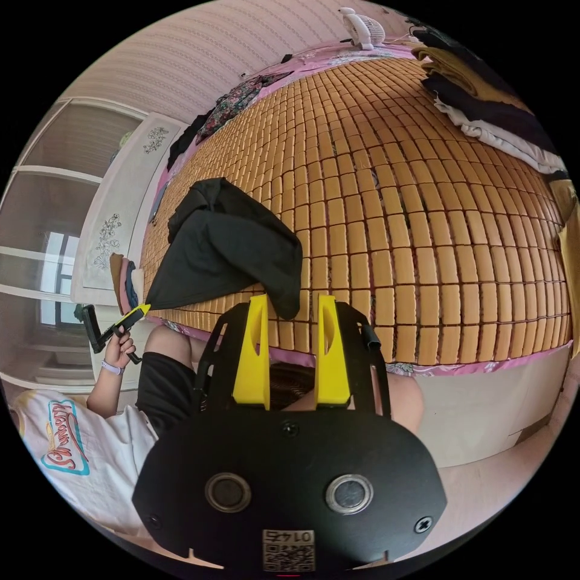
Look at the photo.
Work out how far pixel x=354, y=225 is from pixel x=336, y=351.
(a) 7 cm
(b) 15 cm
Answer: (b)
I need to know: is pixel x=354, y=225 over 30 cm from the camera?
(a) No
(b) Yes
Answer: (a)
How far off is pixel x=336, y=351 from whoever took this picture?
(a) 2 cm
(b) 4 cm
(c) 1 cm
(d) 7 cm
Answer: (d)
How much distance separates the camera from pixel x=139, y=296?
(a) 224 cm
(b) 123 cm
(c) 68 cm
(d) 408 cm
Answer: (c)
